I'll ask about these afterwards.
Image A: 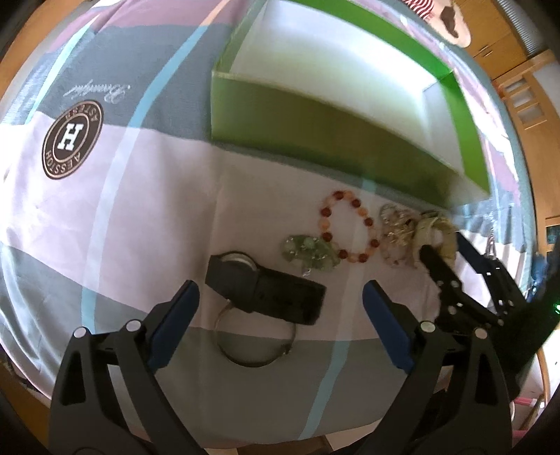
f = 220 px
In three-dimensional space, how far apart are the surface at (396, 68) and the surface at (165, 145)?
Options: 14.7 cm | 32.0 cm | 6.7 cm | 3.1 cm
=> 32.0 cm
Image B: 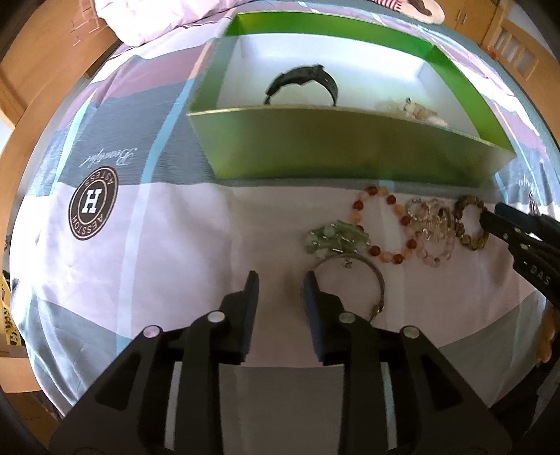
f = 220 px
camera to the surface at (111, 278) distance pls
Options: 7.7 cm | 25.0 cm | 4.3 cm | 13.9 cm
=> 13.9 cm
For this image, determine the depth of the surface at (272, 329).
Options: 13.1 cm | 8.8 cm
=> 13.1 cm
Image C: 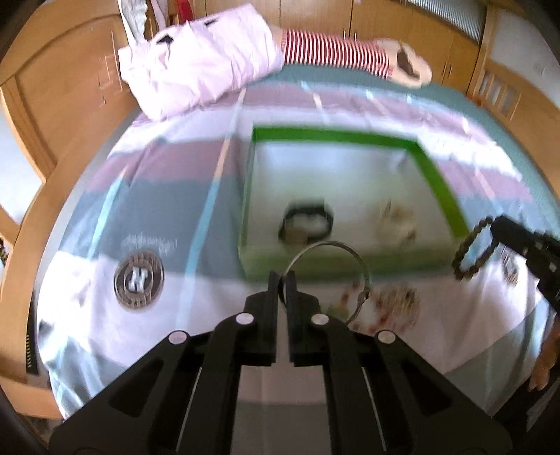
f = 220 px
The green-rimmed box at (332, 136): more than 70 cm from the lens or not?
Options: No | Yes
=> No
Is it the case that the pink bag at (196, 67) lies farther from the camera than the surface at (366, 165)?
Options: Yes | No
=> Yes
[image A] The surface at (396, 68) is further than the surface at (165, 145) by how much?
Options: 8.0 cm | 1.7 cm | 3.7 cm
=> 8.0 cm
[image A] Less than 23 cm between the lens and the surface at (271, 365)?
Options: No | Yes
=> Yes
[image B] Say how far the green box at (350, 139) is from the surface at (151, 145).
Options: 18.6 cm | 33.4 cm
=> 18.6 cm
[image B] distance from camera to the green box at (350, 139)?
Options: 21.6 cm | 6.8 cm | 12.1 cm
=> 12.1 cm
